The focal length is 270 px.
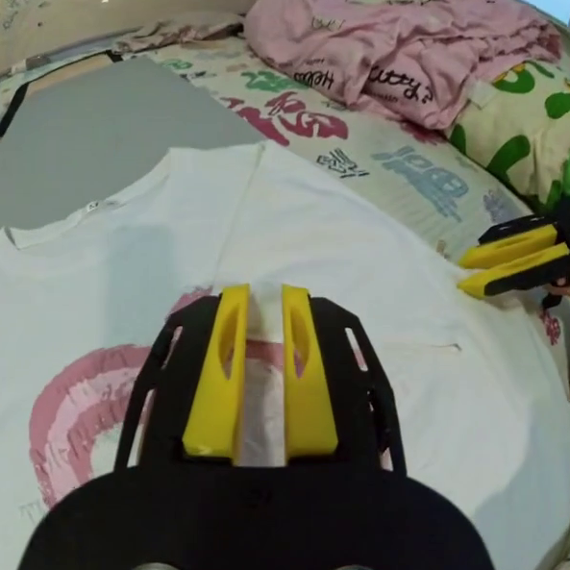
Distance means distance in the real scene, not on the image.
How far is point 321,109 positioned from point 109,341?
0.517 m

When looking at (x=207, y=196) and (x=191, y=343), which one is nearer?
(x=191, y=343)

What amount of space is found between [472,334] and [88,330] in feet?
1.087

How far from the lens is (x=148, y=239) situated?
0.222 metres

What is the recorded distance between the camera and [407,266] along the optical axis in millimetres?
252

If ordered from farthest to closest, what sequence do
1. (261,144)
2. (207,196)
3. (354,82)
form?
(354,82) → (261,144) → (207,196)

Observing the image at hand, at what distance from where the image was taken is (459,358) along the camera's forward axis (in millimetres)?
205

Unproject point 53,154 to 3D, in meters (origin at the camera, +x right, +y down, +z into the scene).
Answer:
(-0.356, -0.205, 0.292)

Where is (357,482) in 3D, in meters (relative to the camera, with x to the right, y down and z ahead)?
(0.016, 0.043, 0.049)

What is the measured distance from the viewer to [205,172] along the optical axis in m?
0.278

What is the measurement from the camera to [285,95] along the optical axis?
464 millimetres

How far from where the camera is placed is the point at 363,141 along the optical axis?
1.308 ft

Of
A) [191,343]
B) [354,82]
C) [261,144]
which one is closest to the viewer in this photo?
[191,343]

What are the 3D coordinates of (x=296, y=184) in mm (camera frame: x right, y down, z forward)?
(14, -114, 293)

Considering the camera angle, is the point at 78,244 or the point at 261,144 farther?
the point at 261,144

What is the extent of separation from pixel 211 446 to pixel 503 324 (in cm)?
30.7

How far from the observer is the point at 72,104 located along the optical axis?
40.4cm

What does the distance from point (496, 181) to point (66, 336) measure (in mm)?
725

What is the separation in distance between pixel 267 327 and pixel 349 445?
0.137 metres

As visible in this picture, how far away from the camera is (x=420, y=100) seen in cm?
43.4

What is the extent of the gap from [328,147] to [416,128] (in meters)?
0.298

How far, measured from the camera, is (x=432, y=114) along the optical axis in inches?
17.42
